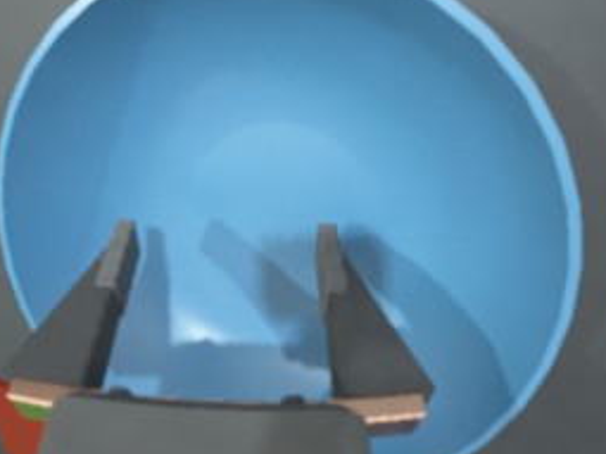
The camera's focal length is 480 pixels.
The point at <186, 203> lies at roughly 0.16 m from the camera.
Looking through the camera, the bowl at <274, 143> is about 0.15 m away.
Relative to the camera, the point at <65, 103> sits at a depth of 0.13 m.
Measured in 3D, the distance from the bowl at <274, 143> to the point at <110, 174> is 0.06 m.
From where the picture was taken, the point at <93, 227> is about 0.16 m away.
